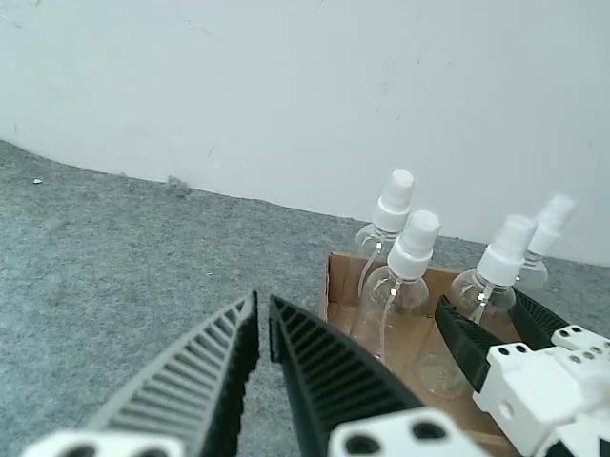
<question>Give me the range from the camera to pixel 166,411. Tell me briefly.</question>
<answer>About 8.1 cm.</answer>
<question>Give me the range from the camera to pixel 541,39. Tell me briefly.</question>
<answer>About 39.4 cm.</answer>
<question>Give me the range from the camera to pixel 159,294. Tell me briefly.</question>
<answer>About 37.1 cm.</answer>
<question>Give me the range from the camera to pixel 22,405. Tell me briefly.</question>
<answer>About 27.3 cm.</answer>
